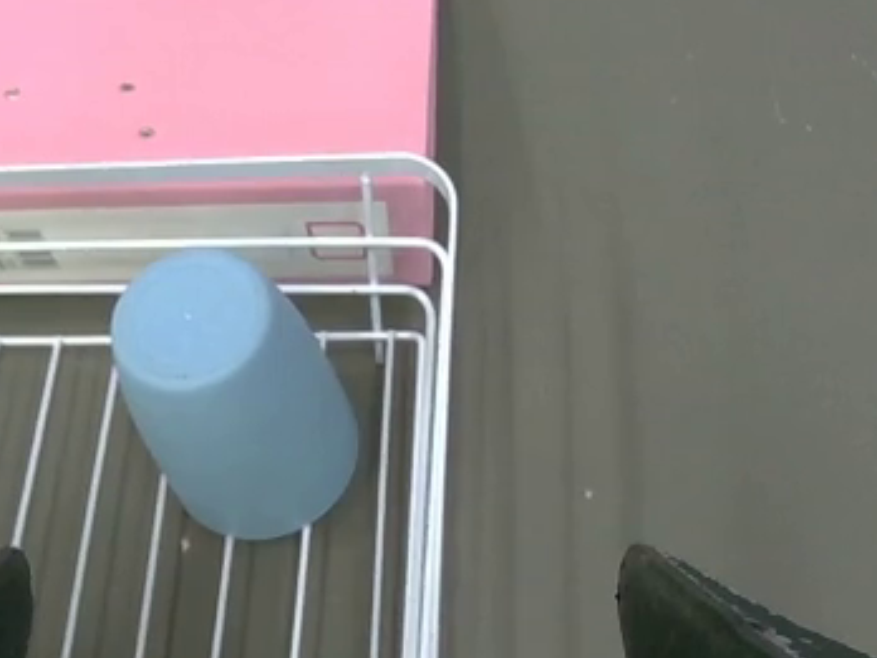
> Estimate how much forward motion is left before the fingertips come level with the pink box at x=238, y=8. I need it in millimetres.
About 366 mm
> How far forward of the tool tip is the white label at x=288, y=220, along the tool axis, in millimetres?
About 246 mm
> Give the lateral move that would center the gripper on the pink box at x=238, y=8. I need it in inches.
Left by 1.8 in
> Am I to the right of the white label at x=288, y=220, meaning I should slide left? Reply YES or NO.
YES
